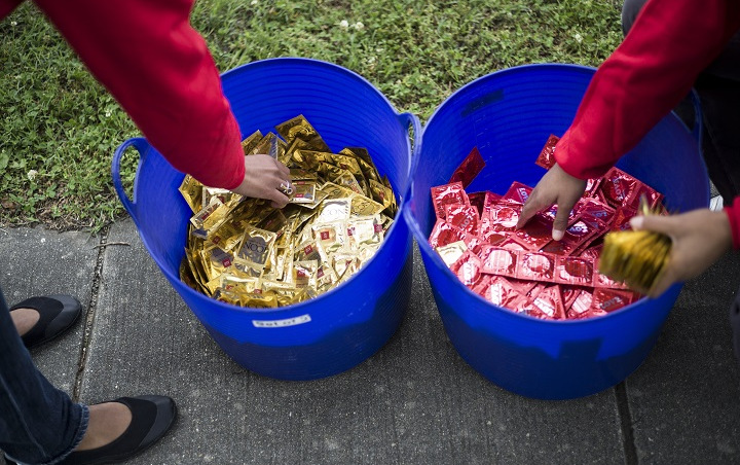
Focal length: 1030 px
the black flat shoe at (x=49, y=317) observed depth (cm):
175.5
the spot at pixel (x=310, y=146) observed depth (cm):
186.5
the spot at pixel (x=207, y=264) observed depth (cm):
173.9
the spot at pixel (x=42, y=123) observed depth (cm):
207.0
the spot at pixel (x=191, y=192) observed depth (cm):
178.4
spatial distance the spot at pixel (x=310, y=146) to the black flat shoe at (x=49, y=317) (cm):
54.4
